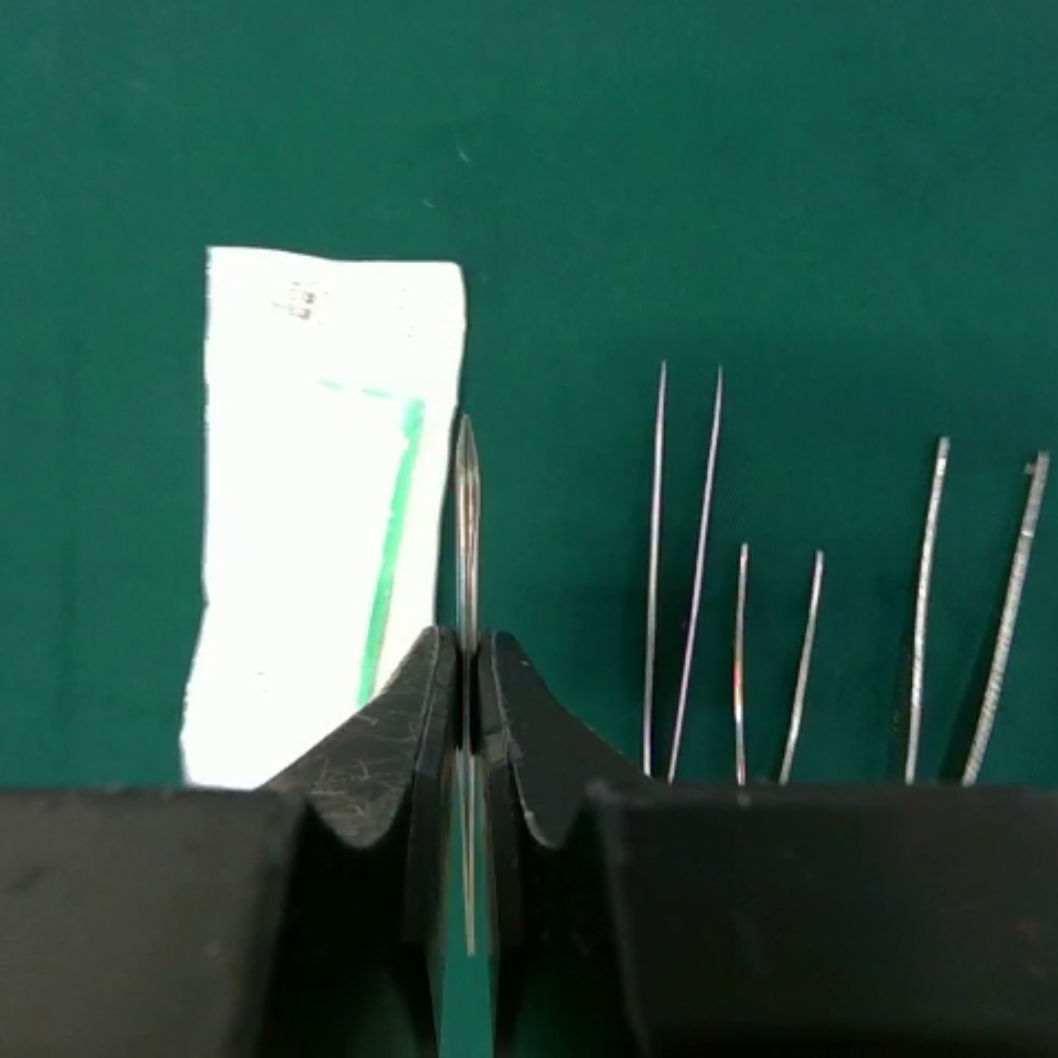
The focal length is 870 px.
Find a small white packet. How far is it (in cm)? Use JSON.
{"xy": [333, 358], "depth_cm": 19.8}
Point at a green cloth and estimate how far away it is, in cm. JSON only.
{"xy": [893, 210], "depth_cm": 18.4}
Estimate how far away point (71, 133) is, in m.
0.201
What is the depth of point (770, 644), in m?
0.194
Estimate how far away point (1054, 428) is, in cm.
18.4
